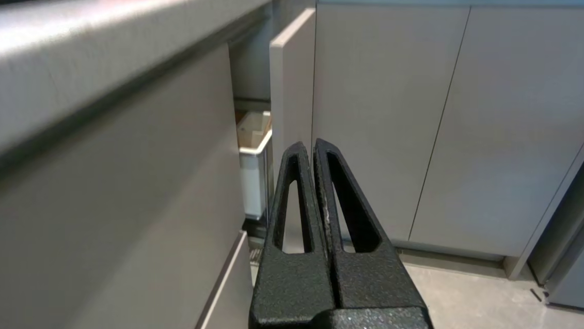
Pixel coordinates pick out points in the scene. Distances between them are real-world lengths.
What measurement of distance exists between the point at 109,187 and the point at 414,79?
71.1 centimetres

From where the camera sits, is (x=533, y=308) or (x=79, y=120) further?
(x=533, y=308)

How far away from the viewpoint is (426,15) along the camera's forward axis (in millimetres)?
712

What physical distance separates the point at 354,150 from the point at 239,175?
0.437 meters

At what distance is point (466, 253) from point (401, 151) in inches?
17.44

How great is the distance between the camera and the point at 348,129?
35.11 inches

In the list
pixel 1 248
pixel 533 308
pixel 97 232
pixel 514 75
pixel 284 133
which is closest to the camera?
pixel 1 248

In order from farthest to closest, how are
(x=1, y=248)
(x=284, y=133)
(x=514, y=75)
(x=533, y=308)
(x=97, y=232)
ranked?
(x=533, y=308)
(x=514, y=75)
(x=284, y=133)
(x=97, y=232)
(x=1, y=248)

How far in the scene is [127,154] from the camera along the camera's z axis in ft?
0.903

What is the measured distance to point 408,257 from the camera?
1066 millimetres

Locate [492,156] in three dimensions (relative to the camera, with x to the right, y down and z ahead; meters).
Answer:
(0.497, -0.018, 0.845)

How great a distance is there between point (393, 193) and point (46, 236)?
0.886m

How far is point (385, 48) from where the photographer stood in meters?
0.763

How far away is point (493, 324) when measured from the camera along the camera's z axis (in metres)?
0.901

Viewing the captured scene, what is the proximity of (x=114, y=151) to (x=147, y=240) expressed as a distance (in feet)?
0.359

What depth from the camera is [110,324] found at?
0.952 ft

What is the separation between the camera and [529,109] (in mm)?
768

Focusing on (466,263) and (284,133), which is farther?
(466,263)

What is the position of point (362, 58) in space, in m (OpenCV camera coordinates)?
(0.162, -0.246, 0.785)

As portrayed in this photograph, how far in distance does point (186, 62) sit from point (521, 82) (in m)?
0.727

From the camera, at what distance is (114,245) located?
0.920 ft

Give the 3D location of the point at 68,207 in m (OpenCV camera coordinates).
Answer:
(-0.156, 0.030, 0.226)

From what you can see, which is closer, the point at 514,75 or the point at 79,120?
the point at 79,120
